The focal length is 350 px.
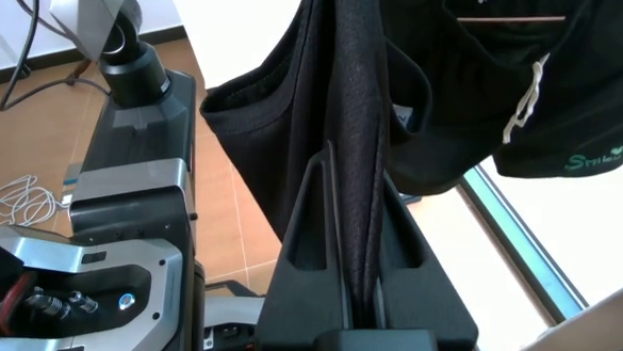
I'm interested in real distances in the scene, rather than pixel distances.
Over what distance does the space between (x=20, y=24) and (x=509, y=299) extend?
118.97 inches

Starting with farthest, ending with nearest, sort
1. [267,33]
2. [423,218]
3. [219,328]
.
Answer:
1. [267,33]
2. [423,218]
3. [219,328]

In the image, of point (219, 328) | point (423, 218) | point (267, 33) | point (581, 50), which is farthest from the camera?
point (267, 33)

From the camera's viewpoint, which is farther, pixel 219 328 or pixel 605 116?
pixel 219 328

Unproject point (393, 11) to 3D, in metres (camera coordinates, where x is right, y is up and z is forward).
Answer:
(0.115, 0.228, 0.477)

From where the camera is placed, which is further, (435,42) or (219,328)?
(219,328)

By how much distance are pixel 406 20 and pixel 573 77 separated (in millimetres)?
252

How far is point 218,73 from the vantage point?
75.43 inches

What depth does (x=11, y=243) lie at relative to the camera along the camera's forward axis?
0.370 metres

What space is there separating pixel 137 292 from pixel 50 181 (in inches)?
67.15

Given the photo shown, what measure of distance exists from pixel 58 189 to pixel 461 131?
1.829 meters

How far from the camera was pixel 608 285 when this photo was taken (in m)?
1.086

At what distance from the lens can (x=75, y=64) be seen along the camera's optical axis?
2407mm

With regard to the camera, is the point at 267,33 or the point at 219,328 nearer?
the point at 219,328

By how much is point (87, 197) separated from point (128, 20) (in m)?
0.238

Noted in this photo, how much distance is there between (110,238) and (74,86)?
2.306 m

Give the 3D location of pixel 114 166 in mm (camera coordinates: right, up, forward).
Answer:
(-271, 11, 476)

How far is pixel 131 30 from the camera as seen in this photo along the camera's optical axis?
0.467 m

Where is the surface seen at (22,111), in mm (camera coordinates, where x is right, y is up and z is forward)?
(-1764, 391, 2113)

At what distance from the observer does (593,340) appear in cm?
77.3

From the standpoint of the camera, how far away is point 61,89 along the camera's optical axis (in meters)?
2.231

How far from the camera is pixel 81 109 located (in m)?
2.061

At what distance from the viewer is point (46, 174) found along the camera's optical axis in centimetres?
173.2
